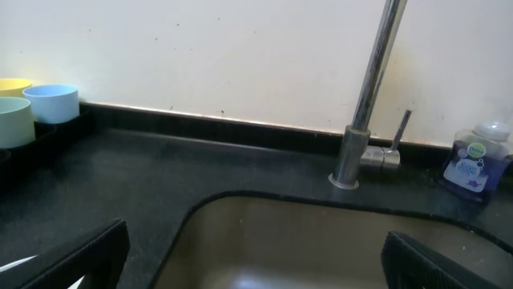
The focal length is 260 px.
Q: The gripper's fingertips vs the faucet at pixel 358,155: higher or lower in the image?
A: The gripper's fingertips are lower in the image.
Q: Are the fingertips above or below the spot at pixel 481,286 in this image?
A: In the image, the fingertips are above the spot at pixel 481,286.
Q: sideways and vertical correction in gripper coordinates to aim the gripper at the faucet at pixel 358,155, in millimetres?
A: The gripper should go 158 millimetres to the right and 132 millimetres down.
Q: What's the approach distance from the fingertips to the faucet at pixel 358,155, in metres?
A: 0.294 metres from the fingertips.
